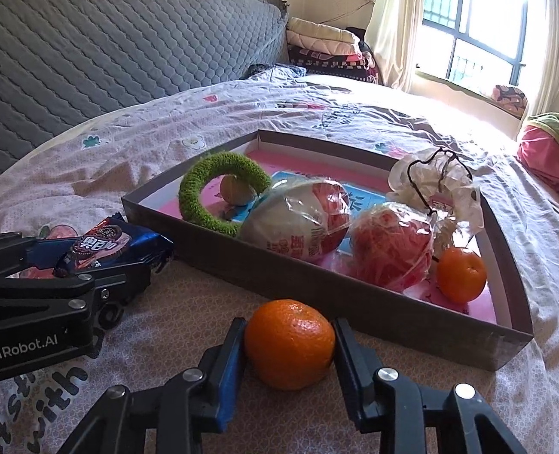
In the depth comparison of the point at (306, 313) and the point at (362, 424), the closer one is the point at (362, 424).
The z-distance from the camera to the point at (323, 409) is 100 millimeters.
The estimated depth of the point at (166, 359) from the camera is 116 millimeters.
The point at (436, 59) appears at a camera distance of 2300 millimeters.
From the viewpoint of this photo, the point at (275, 278) is 143 millimeters away.
distance from the point at (166, 359) to the point at (314, 189) is roughly 123 millimeters
By my estimate, the point at (314, 189) is 148 millimeters from the camera.
